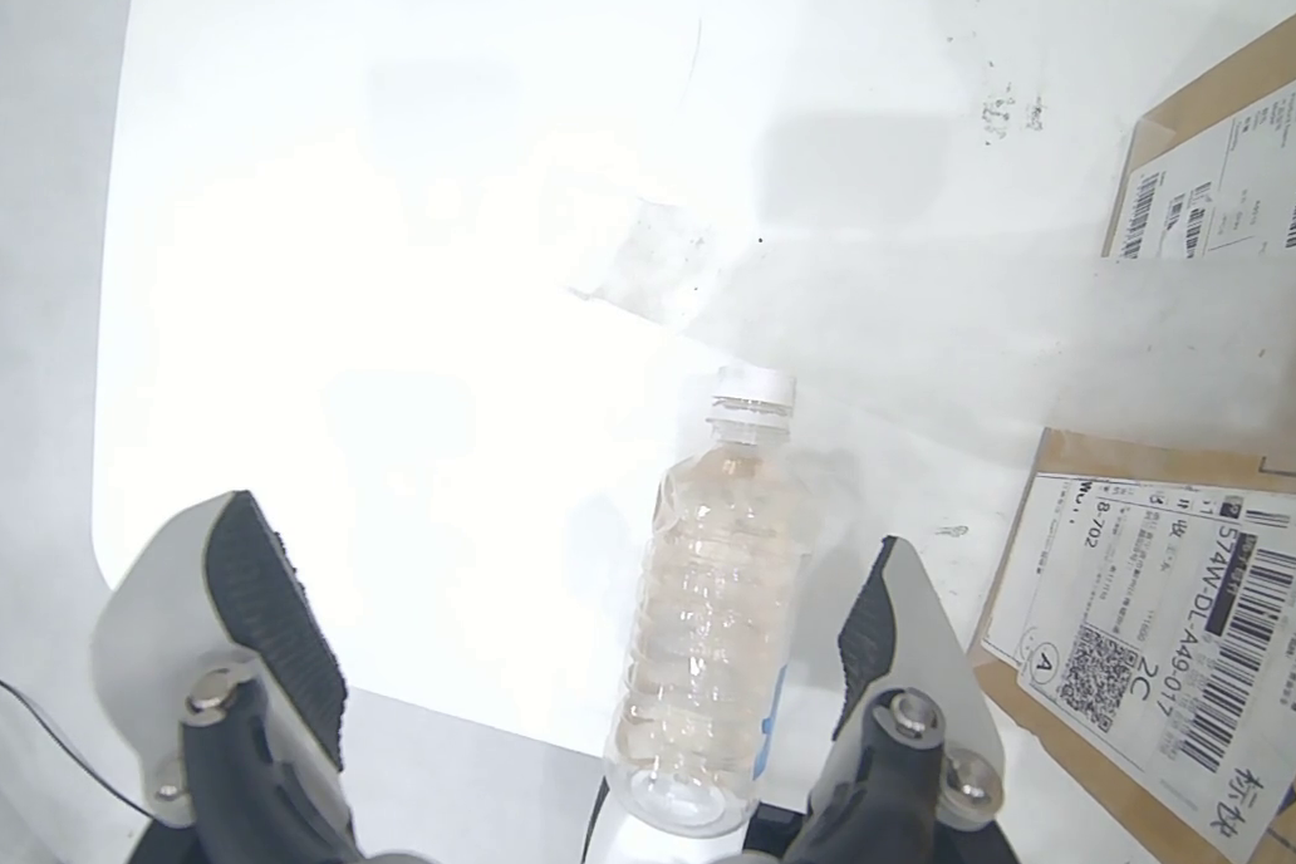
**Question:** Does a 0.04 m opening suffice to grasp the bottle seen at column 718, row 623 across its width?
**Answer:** No

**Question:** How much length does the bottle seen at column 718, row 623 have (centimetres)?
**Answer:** 17.9 cm

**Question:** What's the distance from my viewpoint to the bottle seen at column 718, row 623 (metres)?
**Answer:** 0.220 m

